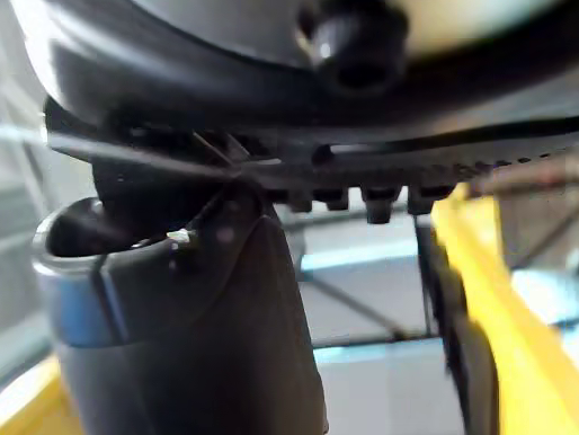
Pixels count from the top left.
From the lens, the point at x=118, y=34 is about 5.1 cm away.
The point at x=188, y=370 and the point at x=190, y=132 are 4.3 cm apart.
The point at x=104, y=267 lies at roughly 5.8 cm from the camera.
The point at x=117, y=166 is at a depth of 7.1 cm.
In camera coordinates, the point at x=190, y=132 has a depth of 6.6 cm.
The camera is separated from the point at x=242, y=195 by 7.2 cm.
